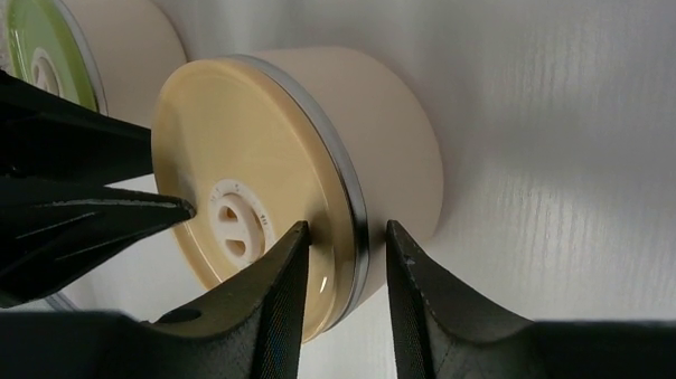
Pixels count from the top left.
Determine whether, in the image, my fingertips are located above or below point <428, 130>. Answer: Below.
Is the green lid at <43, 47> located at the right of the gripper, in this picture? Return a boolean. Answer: False
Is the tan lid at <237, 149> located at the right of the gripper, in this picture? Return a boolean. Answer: False
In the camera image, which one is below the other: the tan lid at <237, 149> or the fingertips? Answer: The fingertips.
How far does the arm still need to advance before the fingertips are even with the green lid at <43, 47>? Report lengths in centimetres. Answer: 14.7 cm.
